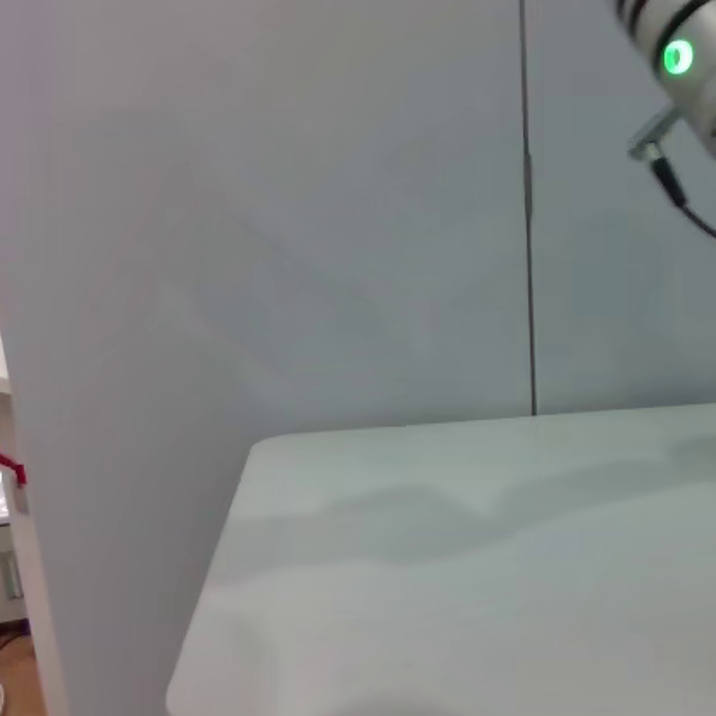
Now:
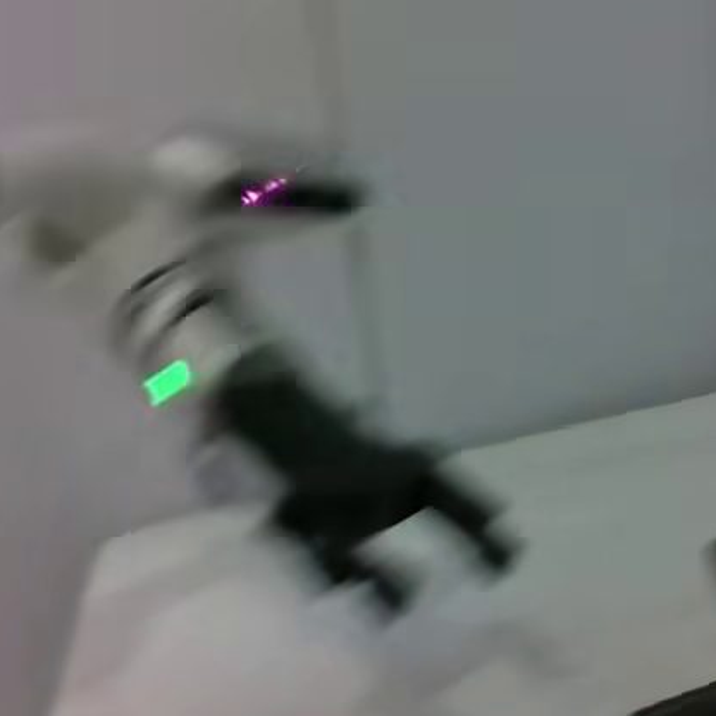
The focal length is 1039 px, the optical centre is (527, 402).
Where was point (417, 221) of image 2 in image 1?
[572, 177]
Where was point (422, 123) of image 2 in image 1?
[593, 77]
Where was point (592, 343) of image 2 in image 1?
out of view
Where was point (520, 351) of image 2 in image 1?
[655, 324]
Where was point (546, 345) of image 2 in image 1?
[682, 321]
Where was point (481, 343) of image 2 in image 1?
[616, 310]
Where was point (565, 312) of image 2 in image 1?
[707, 290]
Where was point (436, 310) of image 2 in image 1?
[577, 271]
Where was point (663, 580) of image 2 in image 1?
out of view
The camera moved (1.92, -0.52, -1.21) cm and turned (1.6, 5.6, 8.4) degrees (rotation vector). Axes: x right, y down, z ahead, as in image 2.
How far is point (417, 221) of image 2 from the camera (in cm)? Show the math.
Match in image 1: (572, 177)
Lens distortion: small
Corrected for the turn = (572, 177) rotated by (-1.6, -5.6, -8.4) degrees = (440, 210)
Parallax in x = 440 - 417 = 23 px
Pixels from centre = 440 - 527 = -87 px
Depth = (focal length * move right - pixels from centre * move ahead) / parallax = (1039 * 1.92 - (-87) * (-1.21)) / 23 = (1994.88 - 105.27) / 23 = 1889.61 / 23 = 82.2 cm
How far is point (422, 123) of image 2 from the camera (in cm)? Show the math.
Match in image 1: (593, 77)
Lens distortion: small
Corrected for the turn = (593, 77) rotated by (-1.6, -5.6, -8.4) degrees = (446, 110)
Parallax in x = 446 - 422 = 24 px
Pixels from centre = 446 - 527 = -81 px
Depth = (focal length * move right - pixels from centre * move ahead) / parallax = (1039 * 1.92 - (-81) * (-1.21)) / 24 = (1994.88 - 98.01) / 24 = 1896.87 / 24 = 79.0 cm
